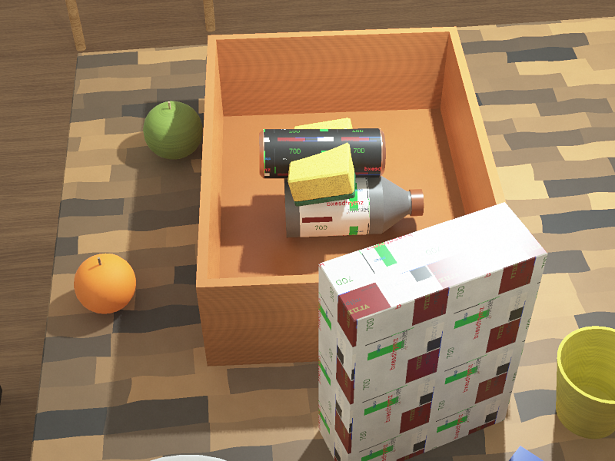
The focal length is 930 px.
the box @ x=424, y=335 further from lens than the sponge @ x=324, y=171
Write 1 for yes and 0 for no.
0
In three-dimensional space, how far apart are the bottle @ x=354, y=213 and the can @ x=318, y=142?
86 millimeters
Along the camera's optical axis, how much farther is the bottle @ x=354, y=213 than the spot at pixel x=427, y=315?
299 millimeters
What is the distance between the camera and the spot at pixel x=513, y=253?
706 millimeters
What distance separates the spot at pixel x=433, y=200 from the box @ x=424, y=335?
386 millimeters
Give the depth of the spot at pixel x=276, y=183 relative to the camera.
1102 millimeters
Depth of the can @ x=318, y=142 from the viewer?
977 millimeters
